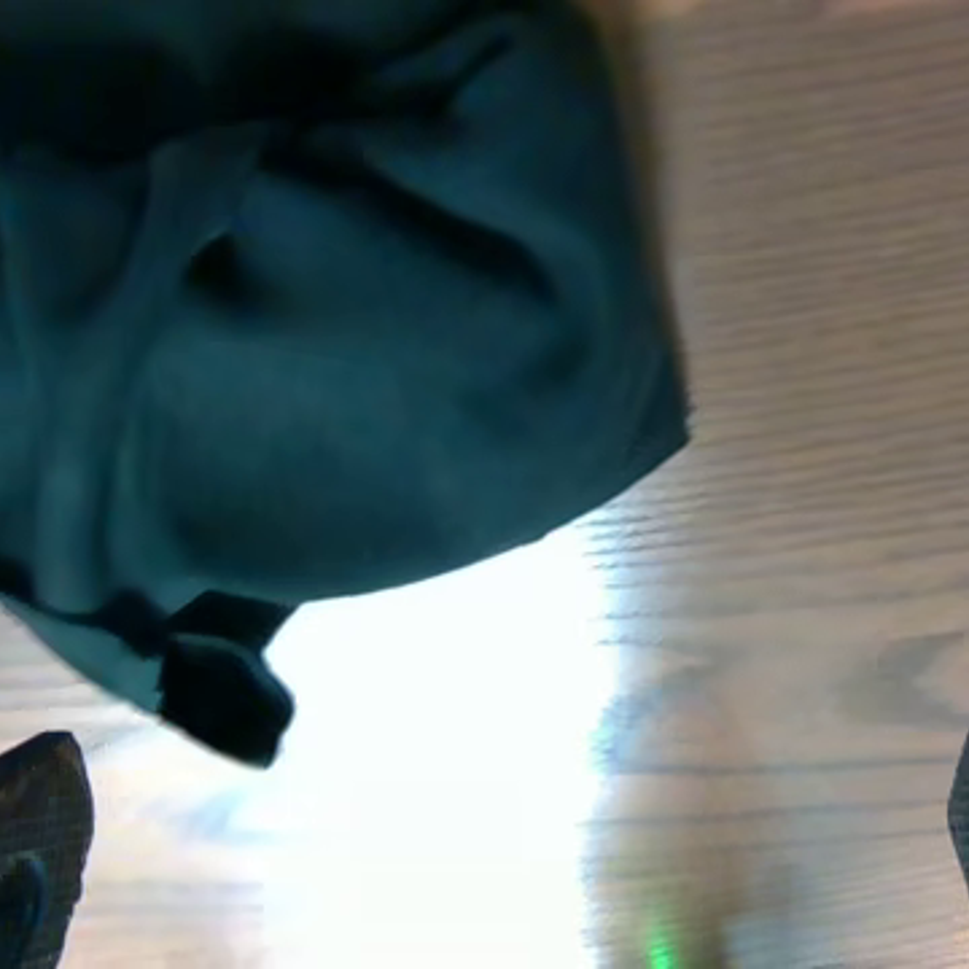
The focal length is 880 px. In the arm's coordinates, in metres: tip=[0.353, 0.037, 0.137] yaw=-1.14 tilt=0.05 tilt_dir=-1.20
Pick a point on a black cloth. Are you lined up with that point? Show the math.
Black cloth: at (165, 345)
Going straight down, the gripper lands at: (493, 453)
Gap right in the picture ≈ -0.062 m
Gap up in the picture ≈ 0.026 m
Picture right, in the arm's axes = (cos(yaw), sin(yaw)) = (cos(-1.14), sin(-1.14)) = (0.418, -0.909)
Picture up, in the arm's axes = (-sin(yaw), cos(yaw)) = (0.909, 0.418)
Move = gap right * picture right + gap up * picture up = -0.062 * (0.418, -0.909) + 0.026 * (0.909, 0.418) = (-0.002, 0.067) m
Goal = tip + move = (0.353, 0.037) + (-0.002, 0.067) = (0.351, 0.104) m
Distance to move = sqrt((-0.002)^2 + 0.067^2) = 0.067 m
Lined up (within 0.02 m)? 0.067 >= 0.02, so no
